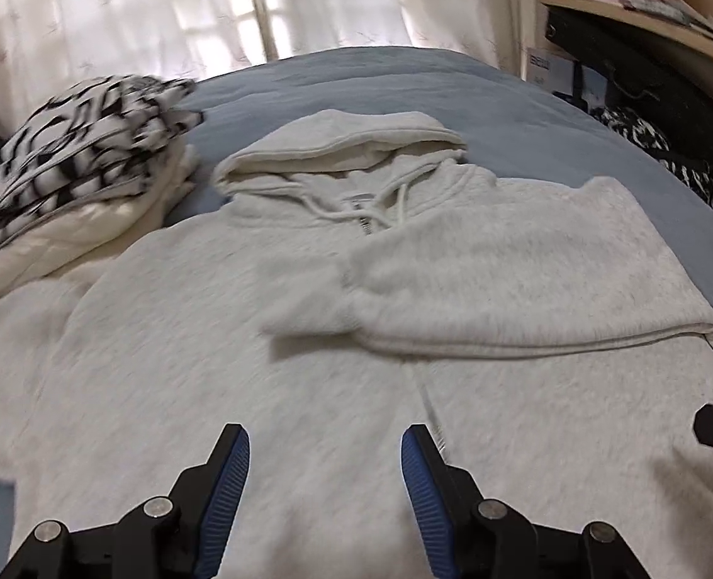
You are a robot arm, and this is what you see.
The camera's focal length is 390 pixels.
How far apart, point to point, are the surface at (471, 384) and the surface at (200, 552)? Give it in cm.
Somewhere around 19.0 cm.

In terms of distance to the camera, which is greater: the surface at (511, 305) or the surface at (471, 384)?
The farther one is the surface at (511, 305).

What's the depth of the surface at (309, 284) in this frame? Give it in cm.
I'd estimate 25.4 cm.

